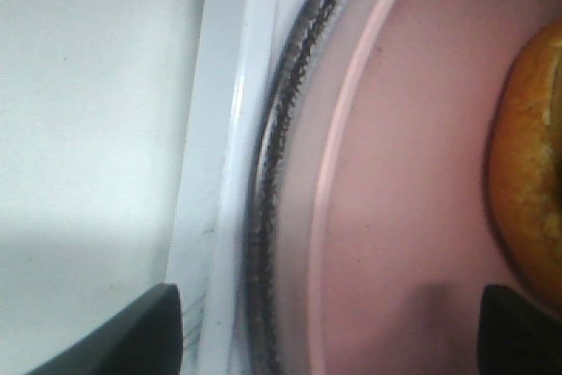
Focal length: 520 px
Prompt: Which side of the image, right or left, is nearer to the pink plate at (406, 164)?
Response: right

Prompt: Is the pink plate at (406, 164) neither right of the centre nor in the exact middle of the photo?
Response: no

